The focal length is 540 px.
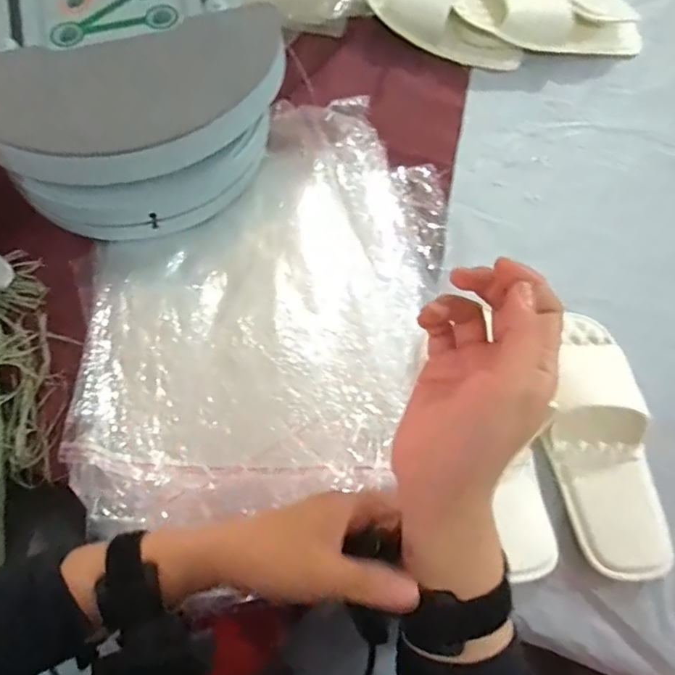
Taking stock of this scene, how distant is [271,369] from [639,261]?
1.413 feet

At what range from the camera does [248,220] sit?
0.572 meters

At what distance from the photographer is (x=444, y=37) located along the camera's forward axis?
717 millimetres

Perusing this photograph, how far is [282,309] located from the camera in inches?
20.18

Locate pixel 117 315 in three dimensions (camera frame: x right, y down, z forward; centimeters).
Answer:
(-21.1, -2.1, 49.8)

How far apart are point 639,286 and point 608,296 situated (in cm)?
3.7

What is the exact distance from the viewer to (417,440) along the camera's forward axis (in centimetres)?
28.8

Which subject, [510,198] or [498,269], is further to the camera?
[510,198]

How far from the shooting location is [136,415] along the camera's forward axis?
45.2 cm

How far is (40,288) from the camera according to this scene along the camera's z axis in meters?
0.537

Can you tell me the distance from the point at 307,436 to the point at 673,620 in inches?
13.68

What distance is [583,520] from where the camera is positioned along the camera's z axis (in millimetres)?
497

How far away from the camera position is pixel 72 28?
0.591m

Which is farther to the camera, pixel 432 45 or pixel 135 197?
pixel 432 45

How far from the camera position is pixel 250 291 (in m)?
0.521

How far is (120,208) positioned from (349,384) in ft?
0.941

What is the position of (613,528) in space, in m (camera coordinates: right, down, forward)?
(0.242, 0.170, 0.496)

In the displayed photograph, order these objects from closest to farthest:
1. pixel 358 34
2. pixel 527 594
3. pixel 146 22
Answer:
pixel 527 594
pixel 146 22
pixel 358 34

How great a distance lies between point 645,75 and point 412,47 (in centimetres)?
29.8

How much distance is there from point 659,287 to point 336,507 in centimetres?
49.0

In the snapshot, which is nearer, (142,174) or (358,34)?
(142,174)

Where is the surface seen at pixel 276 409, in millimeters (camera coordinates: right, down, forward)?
(-55, 64, 474)

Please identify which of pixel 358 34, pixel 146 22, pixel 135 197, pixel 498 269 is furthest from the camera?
pixel 358 34
